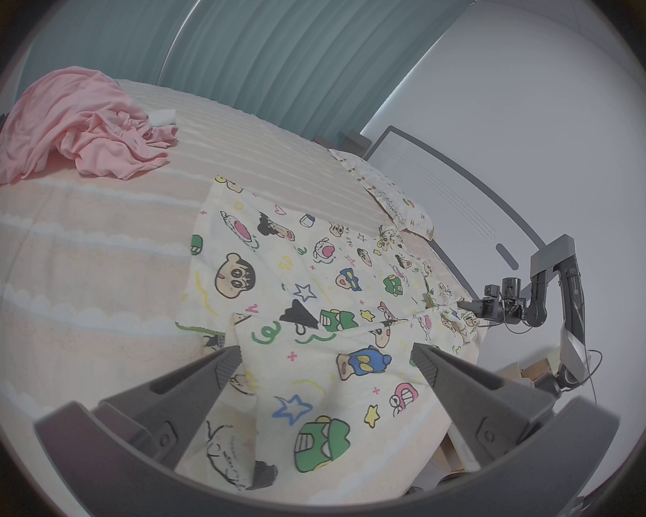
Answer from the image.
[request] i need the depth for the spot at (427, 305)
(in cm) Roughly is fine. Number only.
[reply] 37
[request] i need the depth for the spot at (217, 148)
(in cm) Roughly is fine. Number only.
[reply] 34
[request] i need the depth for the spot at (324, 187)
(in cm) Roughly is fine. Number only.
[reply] 54
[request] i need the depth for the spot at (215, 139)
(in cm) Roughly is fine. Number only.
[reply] 36
